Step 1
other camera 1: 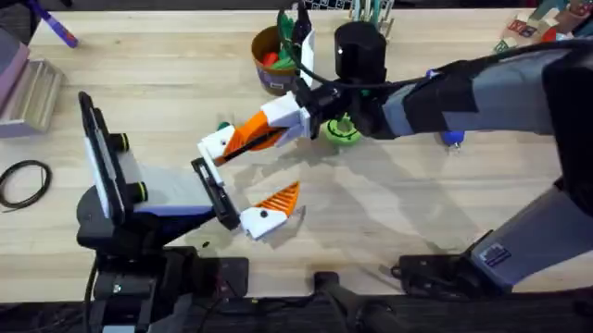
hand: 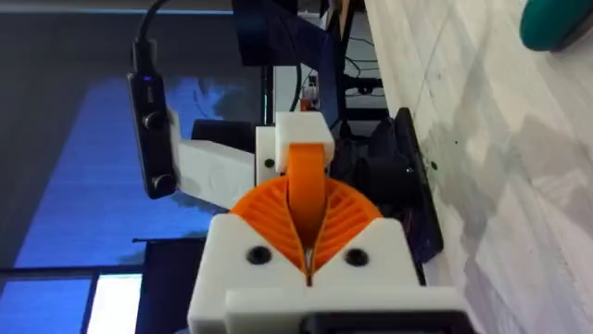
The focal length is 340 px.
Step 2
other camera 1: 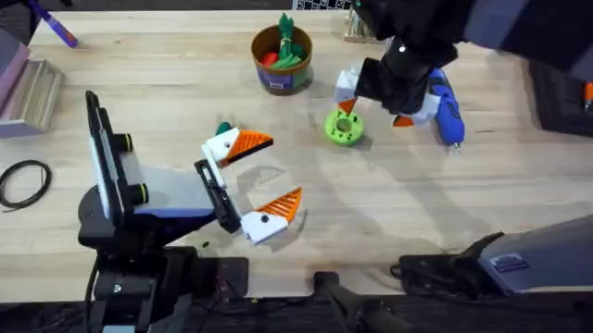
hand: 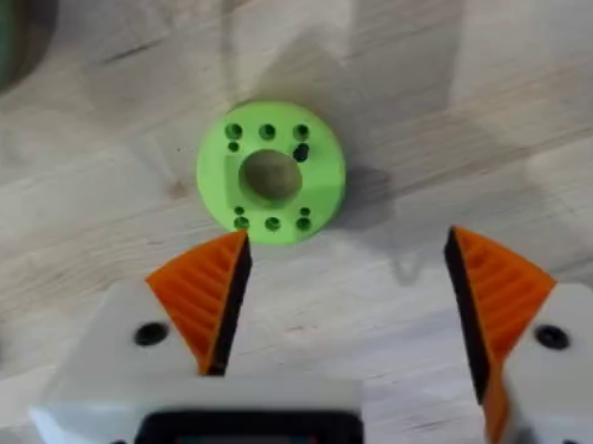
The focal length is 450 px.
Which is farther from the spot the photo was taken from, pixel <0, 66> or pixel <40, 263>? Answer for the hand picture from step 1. pixel <0, 66>
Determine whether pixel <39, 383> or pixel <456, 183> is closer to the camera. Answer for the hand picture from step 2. pixel <456, 183>
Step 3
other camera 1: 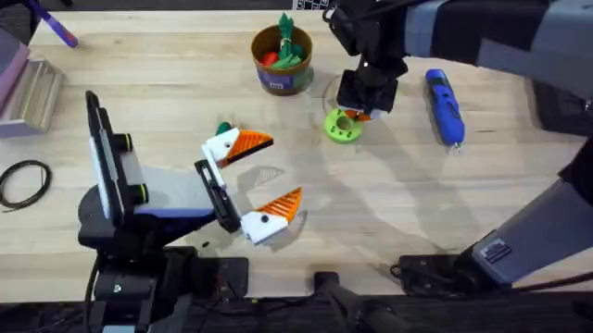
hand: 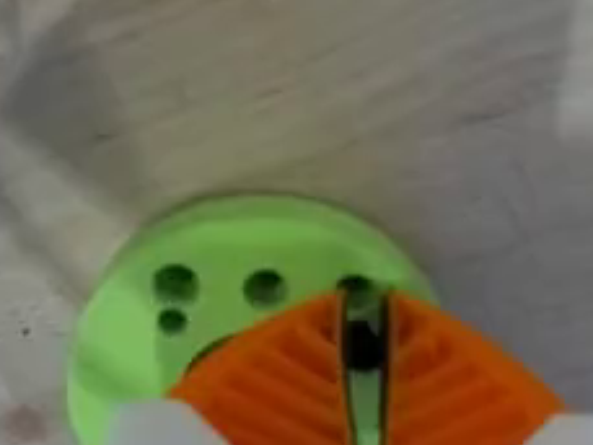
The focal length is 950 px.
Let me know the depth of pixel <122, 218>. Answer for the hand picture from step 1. 7.2 feet
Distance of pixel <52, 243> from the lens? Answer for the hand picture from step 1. 7.0 feet
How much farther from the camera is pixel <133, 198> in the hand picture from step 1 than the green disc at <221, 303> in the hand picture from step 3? 6.7 feet
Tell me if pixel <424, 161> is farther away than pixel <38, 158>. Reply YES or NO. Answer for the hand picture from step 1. NO
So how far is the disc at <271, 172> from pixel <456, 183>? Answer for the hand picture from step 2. 0.4 feet
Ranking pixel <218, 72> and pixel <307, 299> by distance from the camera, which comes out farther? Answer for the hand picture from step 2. pixel <307, 299>
